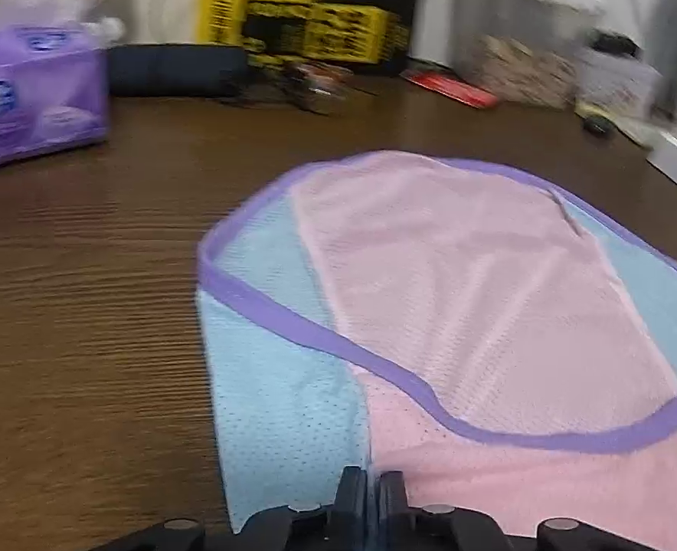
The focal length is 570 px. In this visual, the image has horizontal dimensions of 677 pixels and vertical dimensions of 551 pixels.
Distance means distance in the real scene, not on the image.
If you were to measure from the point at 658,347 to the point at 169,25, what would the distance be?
49.2cm

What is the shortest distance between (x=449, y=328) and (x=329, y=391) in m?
0.064

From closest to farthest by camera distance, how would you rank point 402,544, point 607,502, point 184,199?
point 402,544 < point 607,502 < point 184,199

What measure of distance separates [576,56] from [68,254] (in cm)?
48.1

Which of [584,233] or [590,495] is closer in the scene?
[590,495]

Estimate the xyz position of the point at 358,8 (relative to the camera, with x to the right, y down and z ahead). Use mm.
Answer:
(15, -235, 467)

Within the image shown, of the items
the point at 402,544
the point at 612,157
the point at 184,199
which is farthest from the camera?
the point at 612,157

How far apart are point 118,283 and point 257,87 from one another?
260 mm

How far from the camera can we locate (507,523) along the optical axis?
163 millimetres

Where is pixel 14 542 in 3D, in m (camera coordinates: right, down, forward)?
(-0.102, 0.078, 0.142)

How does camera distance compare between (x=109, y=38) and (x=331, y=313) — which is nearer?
(x=331, y=313)

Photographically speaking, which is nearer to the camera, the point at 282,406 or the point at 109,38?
the point at 282,406

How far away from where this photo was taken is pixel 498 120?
1.543 ft

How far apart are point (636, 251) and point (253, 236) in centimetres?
22.4

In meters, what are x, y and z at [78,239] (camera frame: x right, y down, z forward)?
(-0.130, -0.021, 0.267)

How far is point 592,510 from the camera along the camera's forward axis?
0.168m

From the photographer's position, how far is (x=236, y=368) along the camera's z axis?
20.8 centimetres

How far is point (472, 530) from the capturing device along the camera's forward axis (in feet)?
0.297

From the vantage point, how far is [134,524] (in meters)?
0.155

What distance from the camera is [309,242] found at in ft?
0.904

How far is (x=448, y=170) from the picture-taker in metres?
0.357

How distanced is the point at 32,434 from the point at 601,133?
1.675 feet

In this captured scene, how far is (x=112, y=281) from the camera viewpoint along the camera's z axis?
243 millimetres
